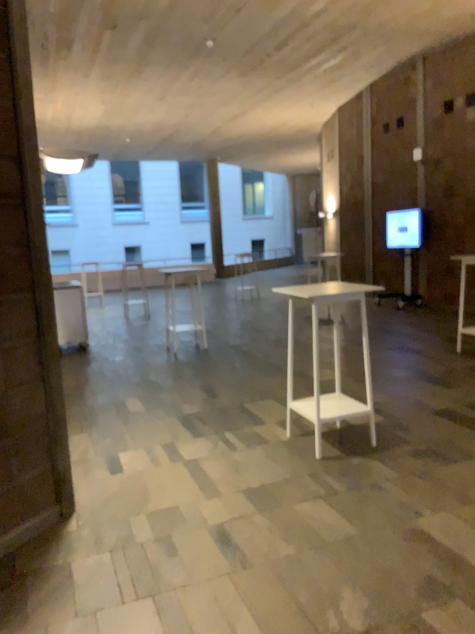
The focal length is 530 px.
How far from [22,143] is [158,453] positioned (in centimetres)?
234

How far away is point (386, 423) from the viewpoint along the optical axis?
4.32m

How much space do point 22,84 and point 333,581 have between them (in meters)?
2.96

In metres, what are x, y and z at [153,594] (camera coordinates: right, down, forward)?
(-0.38, 1.28, 2.41)

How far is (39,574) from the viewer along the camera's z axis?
2611 millimetres

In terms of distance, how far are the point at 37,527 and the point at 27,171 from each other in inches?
77.5

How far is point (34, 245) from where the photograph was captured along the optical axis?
2896mm

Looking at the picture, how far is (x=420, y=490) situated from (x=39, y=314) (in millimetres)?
2458

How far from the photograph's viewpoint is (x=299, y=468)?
3633 millimetres

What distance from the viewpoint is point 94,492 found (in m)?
3.43

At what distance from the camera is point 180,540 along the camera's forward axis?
9.29 ft

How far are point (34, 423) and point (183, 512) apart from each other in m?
1.00

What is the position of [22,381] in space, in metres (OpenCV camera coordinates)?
(-1.18, 0.39, 2.93)

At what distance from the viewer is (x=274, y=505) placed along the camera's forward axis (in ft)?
10.3

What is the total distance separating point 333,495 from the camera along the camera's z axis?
3217mm

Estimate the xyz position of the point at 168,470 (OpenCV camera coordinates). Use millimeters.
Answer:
(-473, 1111, 3691)

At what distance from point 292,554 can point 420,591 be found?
62 centimetres

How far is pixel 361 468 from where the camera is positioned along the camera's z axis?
141 inches
